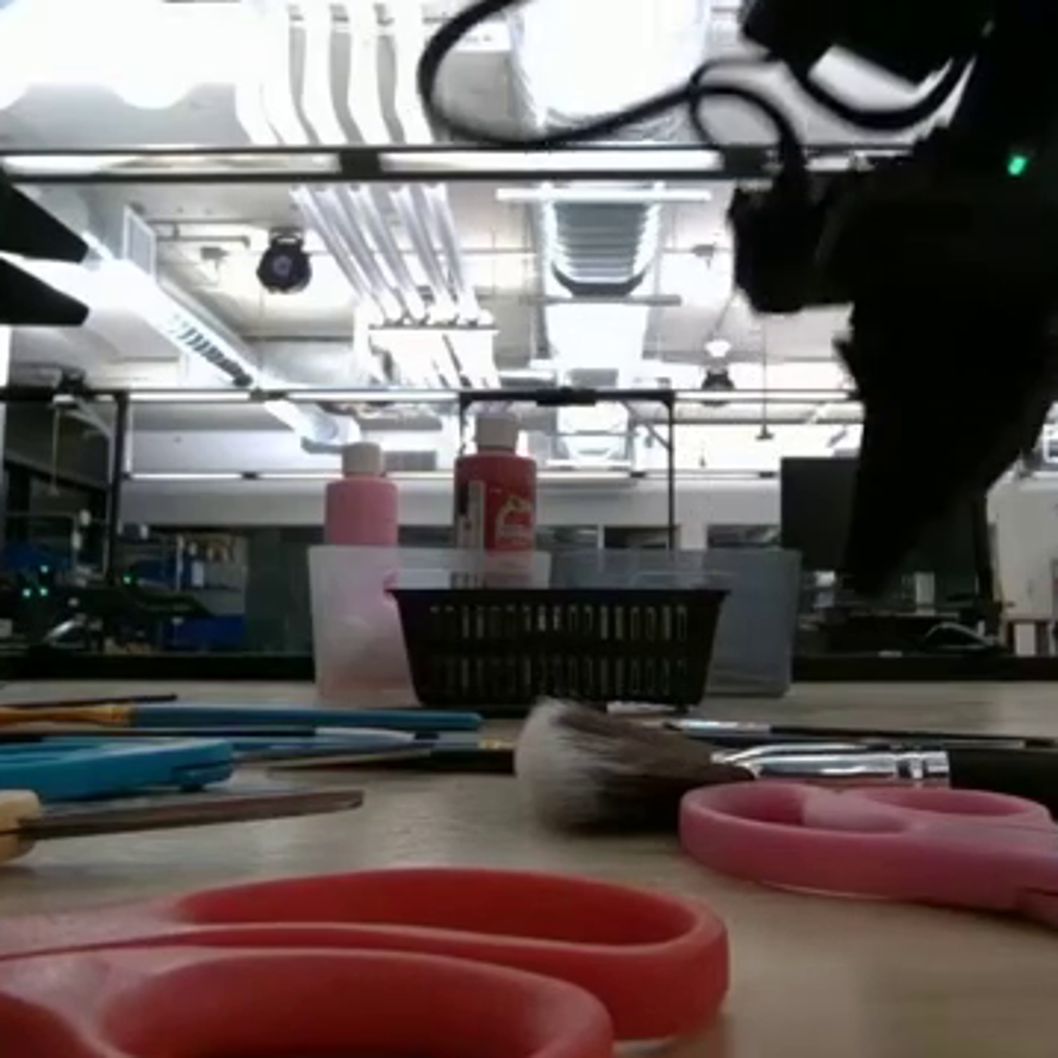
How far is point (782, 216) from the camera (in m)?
0.29
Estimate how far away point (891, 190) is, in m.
0.23
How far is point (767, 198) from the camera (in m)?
0.29
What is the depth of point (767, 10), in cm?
28.9
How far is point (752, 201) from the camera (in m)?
0.31
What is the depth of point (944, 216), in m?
0.23
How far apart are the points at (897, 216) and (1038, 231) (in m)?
0.03
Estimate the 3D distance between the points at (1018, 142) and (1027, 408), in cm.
8.4
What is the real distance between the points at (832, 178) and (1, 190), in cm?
36.1
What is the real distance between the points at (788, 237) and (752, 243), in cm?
1.4
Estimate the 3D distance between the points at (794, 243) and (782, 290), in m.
0.03
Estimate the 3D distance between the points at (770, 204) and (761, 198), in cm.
2.2
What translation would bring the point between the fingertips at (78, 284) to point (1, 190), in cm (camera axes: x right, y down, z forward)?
-0.9, -3.0, -4.8
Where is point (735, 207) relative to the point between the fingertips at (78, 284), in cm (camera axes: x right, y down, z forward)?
29.6, 1.7, -16.4
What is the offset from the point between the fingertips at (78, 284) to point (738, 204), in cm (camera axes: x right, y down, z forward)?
29.7, 1.7, -16.7
